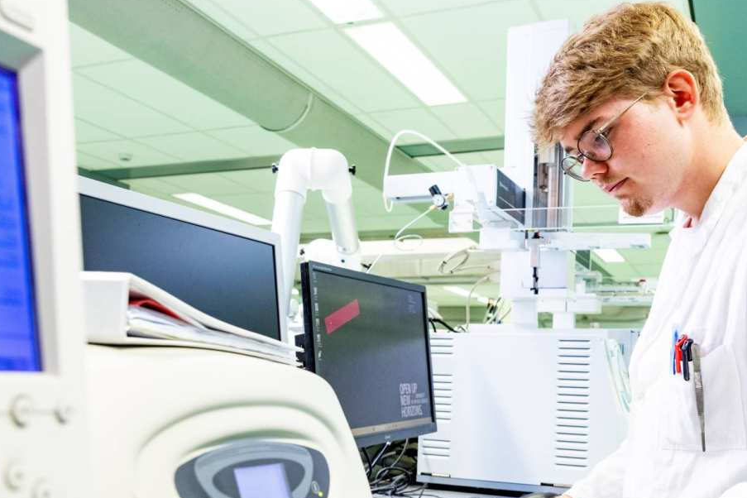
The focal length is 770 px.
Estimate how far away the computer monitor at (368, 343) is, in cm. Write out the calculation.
Endpoints: (362, 271), (362, 448)
Physical size: about 36.4 cm
Apparent size = 448 - 271 = 177 px
Depth = focal length * physical size / apparent size = 770 * 36.4 / 177 = 158.4 cm
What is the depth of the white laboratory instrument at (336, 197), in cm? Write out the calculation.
Endpoints: (277, 164), (290, 295)
Physical size: about 28.0 cm
Apparent size = sqrt((290 - 277)^2 + (295 - 164)^2) = 132 px
Depth = focal length * physical size / apparent size = 770 * 28.0 / 132 = 163.3 cm
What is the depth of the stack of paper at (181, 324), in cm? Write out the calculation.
Endpoints: (84, 324), (292, 347)
Physical size: about 15.0 cm
Apparent size = sqrt((292 - 84)^2 + (347 - 324)^2) = 209 px
Depth = focal length * physical size / apparent size = 770 * 15.0 / 209 = 55.3 cm
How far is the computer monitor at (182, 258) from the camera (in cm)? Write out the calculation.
Endpoints: (81, 222), (282, 288)
Physical size: about 33.0 cm
Apparent size = sqrt((282 - 81)^2 + (288 - 222)^2) = 212 px
Depth = focal length * physical size / apparent size = 770 * 33.0 / 212 = 119.9 cm
